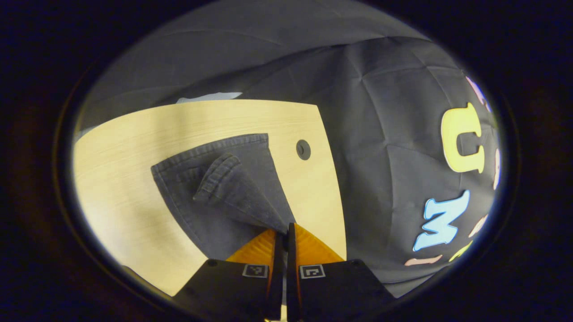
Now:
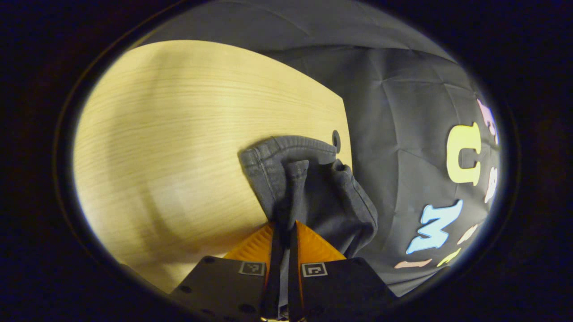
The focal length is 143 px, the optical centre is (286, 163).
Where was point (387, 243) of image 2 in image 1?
[390, 241]
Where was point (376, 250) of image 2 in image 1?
[381, 249]
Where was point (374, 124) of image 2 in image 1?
[359, 123]
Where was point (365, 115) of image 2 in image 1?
[348, 115]
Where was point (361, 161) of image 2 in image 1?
[350, 162]
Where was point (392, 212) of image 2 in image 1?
[390, 209]
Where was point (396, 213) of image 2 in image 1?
[395, 210]
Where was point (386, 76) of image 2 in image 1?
[365, 71]
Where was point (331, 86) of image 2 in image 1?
[314, 92]
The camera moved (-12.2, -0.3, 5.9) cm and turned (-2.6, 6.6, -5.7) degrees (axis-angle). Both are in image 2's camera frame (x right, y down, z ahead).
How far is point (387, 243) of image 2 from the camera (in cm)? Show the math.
Same point in image 1: (390, 241)
Lens distortion: too large to triangulate
Depth by eye ≈ 55.0 cm
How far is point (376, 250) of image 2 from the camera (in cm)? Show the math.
Same point in image 1: (381, 249)
Lens distortion: too large to triangulate
Depth by eye ≈ 59.0 cm
